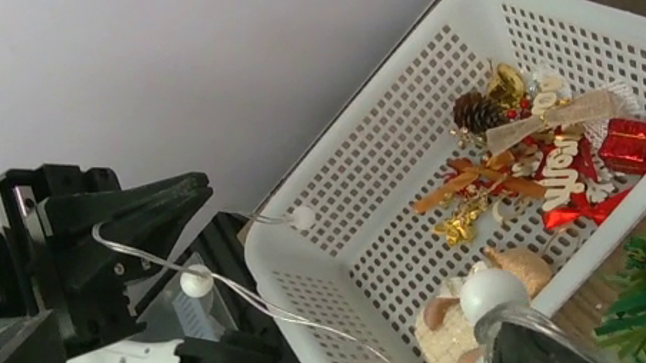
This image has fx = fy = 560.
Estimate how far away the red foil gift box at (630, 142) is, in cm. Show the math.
Actual size ≈ 4.0 cm
Edge pixels: (623, 172), (636, 121)
Apparent size = sqrt((636 - 623)^2 + (172 - 121)^2) = 53 px
Depth = focal length * actual size / apparent size = 560 * 4.0 / 53 = 42.3 cm
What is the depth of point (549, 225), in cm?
45.7
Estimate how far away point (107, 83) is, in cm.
63.7
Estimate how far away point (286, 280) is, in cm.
51.6
